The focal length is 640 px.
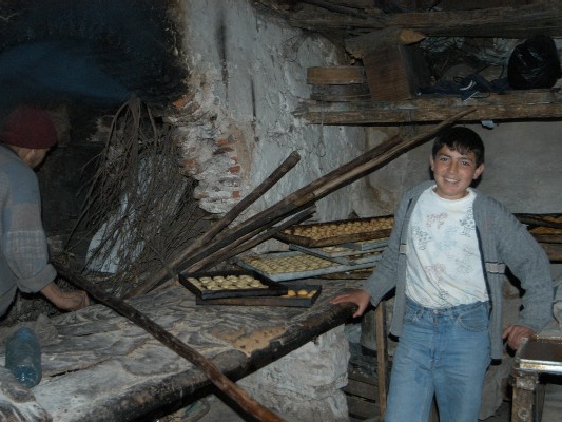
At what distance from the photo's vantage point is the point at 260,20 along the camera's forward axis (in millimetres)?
5008

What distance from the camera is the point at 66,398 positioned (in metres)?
2.68

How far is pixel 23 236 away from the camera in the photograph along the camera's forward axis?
11.6 feet

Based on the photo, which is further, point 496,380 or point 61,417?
point 496,380

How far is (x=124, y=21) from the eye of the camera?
4039 millimetres

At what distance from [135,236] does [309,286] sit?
77.2 inches

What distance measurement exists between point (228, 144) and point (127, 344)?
189cm

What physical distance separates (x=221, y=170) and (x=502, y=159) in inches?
104

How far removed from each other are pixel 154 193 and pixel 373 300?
7.63ft

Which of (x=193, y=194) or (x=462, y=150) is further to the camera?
(x=193, y=194)

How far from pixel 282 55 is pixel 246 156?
1.00 metres

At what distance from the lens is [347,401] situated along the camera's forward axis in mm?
5264

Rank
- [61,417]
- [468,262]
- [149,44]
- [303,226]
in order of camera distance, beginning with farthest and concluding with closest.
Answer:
[303,226], [149,44], [468,262], [61,417]

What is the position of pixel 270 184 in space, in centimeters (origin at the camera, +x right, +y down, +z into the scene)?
(-8, -20, 485)

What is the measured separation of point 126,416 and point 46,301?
3259 millimetres

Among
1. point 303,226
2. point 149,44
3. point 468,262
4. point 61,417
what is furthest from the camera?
point 303,226

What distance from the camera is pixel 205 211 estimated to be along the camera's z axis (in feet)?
17.3

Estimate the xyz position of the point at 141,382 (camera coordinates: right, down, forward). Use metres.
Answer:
(-0.61, 0.75, 2.84)

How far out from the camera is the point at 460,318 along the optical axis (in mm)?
3123

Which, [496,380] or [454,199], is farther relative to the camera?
[496,380]

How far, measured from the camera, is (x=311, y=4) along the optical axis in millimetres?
5098

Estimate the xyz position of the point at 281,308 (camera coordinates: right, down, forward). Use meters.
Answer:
(0.00, 0.58, 3.86)

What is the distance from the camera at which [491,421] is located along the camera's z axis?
5.11 meters
